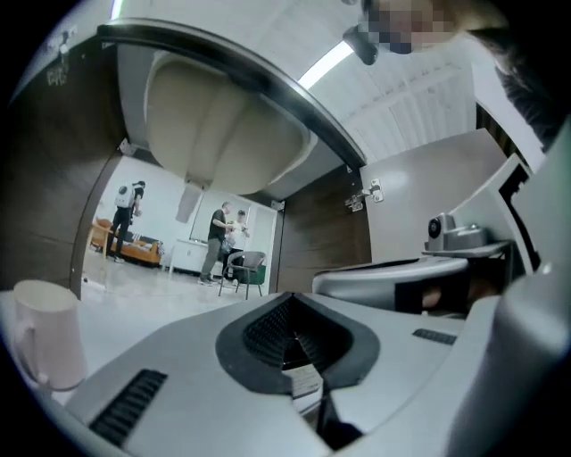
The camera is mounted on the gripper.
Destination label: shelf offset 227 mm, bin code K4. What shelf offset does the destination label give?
The label gives a shelf offset of 227 mm.
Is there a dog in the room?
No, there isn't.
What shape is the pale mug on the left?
Roughly cylindrical, with a handle
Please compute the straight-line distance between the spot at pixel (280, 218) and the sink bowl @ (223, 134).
45.4 cm
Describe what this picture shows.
A wide-angle view from a gripper looks out past a pale mug and open cabinet doors into a bright room where several people are standing.
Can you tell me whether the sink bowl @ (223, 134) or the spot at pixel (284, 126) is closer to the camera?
The sink bowl @ (223, 134)
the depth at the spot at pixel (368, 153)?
250.5 cm
